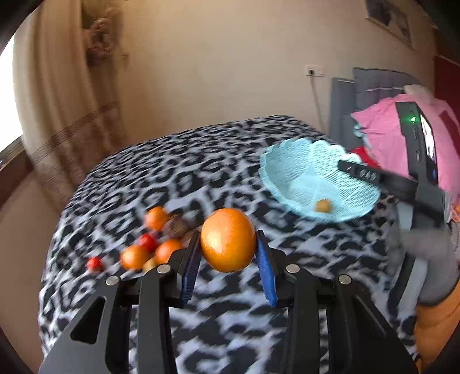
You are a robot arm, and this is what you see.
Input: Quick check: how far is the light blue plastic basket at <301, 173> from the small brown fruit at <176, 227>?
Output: They're about 261 millimeters apart.
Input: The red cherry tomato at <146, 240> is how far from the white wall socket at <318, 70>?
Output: About 1547 millimeters apart.
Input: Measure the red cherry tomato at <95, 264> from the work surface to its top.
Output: It stands 17 millimeters high.
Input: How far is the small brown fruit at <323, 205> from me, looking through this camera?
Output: Depth: 247 millimeters.
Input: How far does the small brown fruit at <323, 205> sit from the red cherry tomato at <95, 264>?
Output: ~373 millimeters
